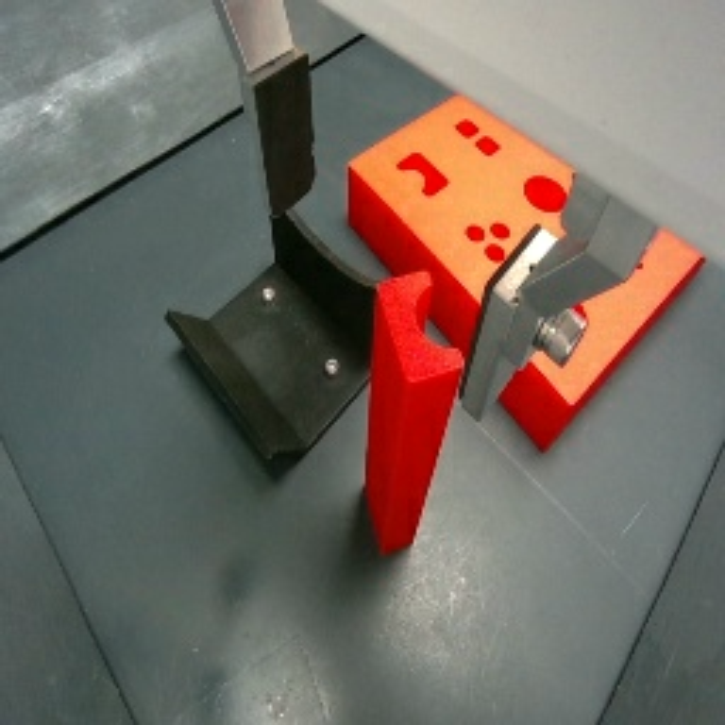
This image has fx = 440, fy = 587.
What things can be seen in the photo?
A black holder, a red notched piece, an orange-and-red block with cut-outs, gripper fingers and a grey surface.
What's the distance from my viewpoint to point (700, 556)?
26.8 cm
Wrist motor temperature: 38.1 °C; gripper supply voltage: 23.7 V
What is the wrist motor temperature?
38.1 °C
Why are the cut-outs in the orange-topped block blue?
They aren't blue; the cut-outs in the orange-topped block are red.
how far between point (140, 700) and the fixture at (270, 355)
18.3 cm
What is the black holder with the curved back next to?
It is next to the upright piece with a notch in its top.
